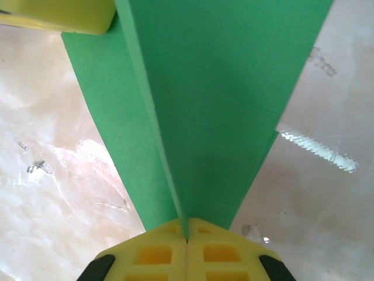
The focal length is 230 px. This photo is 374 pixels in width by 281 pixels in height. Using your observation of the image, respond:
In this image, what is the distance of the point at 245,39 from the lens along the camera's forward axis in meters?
0.08

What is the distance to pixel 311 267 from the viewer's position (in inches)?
3.73

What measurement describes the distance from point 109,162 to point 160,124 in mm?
31

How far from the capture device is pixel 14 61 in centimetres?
10.5

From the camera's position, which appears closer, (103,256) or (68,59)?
(103,256)

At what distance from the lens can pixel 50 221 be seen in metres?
0.12

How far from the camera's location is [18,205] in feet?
0.39

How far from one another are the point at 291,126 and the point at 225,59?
3.5 centimetres

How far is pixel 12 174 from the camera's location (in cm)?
11.7

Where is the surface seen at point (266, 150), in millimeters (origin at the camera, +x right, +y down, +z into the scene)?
(31, 3, 89)

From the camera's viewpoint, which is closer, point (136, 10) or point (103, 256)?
point (103, 256)

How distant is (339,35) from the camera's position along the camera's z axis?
7.8 cm

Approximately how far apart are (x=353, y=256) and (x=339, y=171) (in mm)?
36

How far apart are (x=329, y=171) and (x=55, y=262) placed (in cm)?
14.0

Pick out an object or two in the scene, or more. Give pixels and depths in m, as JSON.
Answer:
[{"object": "pale marbled tabletop", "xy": [53, 193], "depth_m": 0.114}]

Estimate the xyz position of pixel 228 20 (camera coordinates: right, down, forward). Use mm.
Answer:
(15, -43, 81)

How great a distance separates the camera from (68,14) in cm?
6.4
